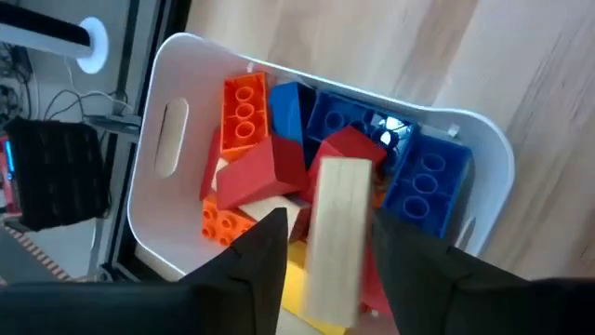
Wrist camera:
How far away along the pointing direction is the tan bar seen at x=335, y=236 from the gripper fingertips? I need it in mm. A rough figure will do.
21 mm
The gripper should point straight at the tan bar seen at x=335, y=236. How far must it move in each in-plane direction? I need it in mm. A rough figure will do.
right 5 mm and down 19 mm
